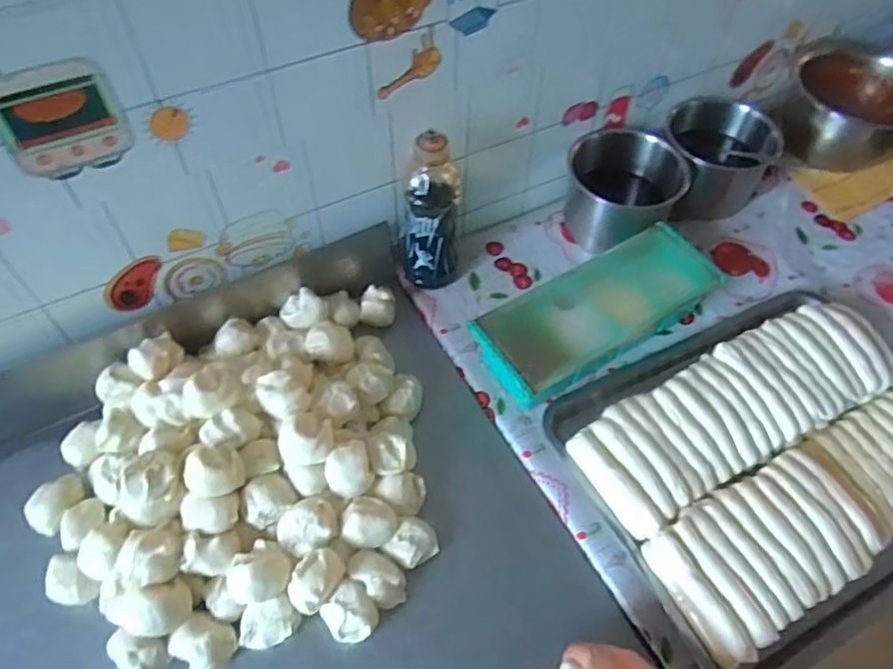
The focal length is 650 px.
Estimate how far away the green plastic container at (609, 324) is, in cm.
78.7
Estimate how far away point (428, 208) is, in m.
0.755
